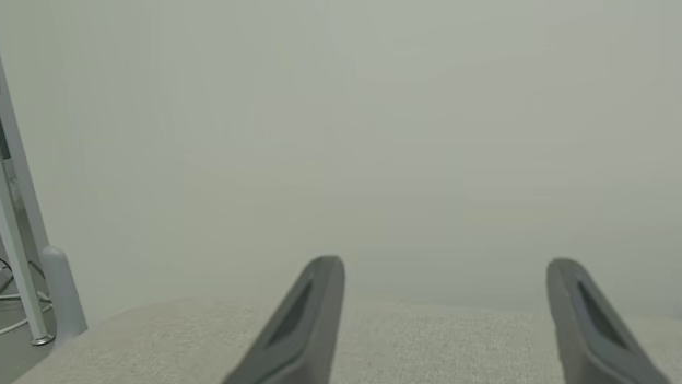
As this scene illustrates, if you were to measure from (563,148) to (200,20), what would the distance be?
1.506ft

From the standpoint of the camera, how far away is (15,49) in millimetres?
796

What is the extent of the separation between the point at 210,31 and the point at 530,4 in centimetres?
37.9

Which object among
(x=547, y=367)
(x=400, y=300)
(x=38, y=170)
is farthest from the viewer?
(x=38, y=170)

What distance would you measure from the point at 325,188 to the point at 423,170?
134mm

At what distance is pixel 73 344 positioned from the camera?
46.1 cm

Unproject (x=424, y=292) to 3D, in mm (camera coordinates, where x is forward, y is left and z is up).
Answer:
(723, -115, -138)

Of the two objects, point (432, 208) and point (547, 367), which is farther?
point (432, 208)

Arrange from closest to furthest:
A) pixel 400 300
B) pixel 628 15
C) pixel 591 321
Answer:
pixel 591 321
pixel 628 15
pixel 400 300

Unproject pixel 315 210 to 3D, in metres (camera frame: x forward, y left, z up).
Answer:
(0.738, 0.030, -0.026)

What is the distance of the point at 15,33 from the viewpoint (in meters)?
0.788

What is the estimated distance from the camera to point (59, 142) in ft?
2.708

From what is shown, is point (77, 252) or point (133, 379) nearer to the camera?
point (133, 379)

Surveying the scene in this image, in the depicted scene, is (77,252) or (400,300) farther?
(77,252)

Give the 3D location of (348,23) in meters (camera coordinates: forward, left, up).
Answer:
(0.648, -0.012, 0.193)

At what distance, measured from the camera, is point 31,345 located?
43.14 inches

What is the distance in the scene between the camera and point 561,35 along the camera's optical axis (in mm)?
574

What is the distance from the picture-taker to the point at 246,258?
79.6cm

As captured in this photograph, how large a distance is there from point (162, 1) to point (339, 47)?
8.64 inches

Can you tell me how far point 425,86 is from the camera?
2.103ft

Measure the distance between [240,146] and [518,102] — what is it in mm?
358

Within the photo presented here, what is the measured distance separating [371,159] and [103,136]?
364 mm

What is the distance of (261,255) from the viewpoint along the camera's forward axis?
0.787 meters
